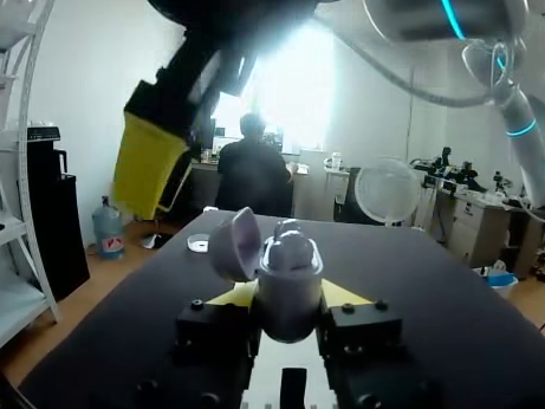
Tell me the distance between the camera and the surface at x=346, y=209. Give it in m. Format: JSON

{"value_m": 1.71}

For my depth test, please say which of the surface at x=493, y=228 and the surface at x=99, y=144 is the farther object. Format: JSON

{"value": "surface at x=99, y=144"}

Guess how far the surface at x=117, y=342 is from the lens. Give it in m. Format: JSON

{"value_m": 0.21}

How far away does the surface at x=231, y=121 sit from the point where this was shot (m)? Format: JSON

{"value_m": 2.82}

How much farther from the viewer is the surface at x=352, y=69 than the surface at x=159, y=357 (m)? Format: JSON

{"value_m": 2.27}

